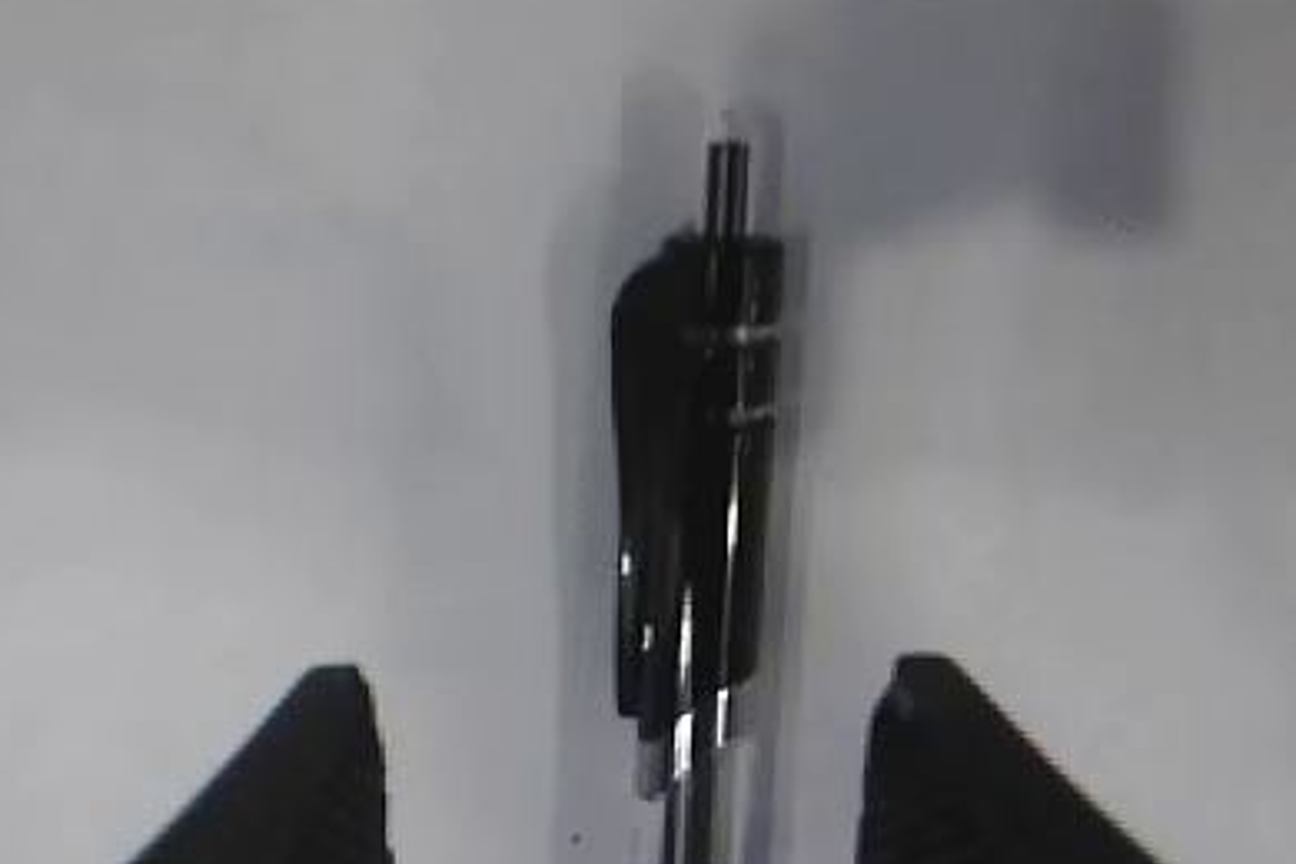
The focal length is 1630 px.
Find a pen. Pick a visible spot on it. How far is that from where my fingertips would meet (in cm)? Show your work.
Where the fingertips would meet: pixel (611, 705), depth ≈ 12.1 cm
Pen: pixel (699, 310), depth ≈ 14.9 cm
Forward = object depth − fingertip depth = 14.9 − 12.1 = 2.8 cm
Right of the fingertips ≈ 0.8 cm
Down from the fingertips ≈ -3.0 cm
Distance = √(forward² + right² + down²) = √(2.8² + 0.8² + (-3.0)²) = 4.2 cm
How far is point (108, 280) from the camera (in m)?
0.162
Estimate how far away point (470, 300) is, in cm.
16.0
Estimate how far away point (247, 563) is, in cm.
16.7
